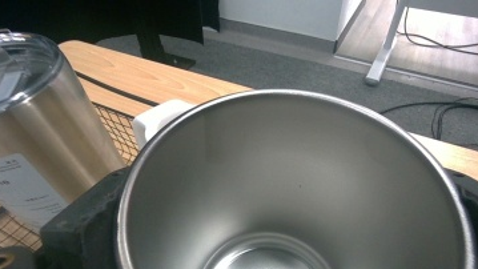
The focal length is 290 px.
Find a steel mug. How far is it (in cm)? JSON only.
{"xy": [294, 213], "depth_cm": 11.0}
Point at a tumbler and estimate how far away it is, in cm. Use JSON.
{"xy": [28, 133], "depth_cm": 16.1}
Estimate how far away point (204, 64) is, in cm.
163.3
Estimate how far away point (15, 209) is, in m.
0.195
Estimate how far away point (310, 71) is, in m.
1.576
